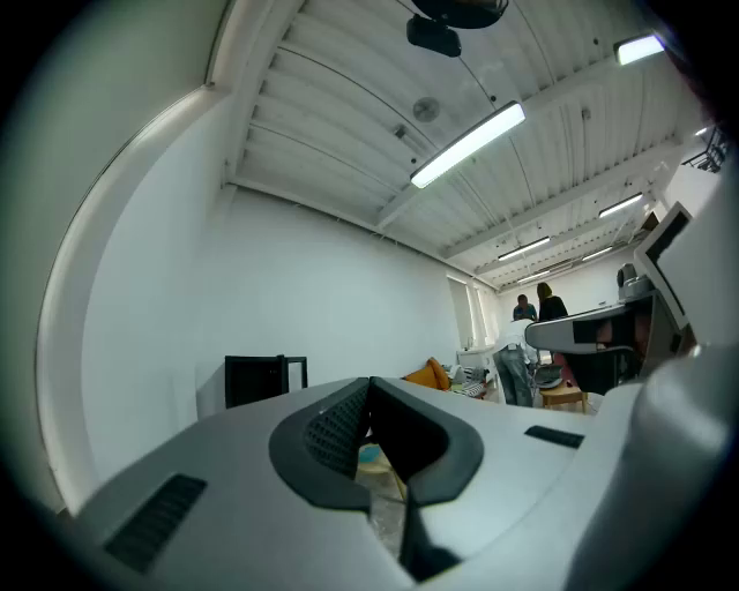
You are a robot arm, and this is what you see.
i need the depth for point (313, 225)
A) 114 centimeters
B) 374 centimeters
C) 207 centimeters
C
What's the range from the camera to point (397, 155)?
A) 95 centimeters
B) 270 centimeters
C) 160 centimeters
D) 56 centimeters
C
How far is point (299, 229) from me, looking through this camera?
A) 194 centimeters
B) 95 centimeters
A
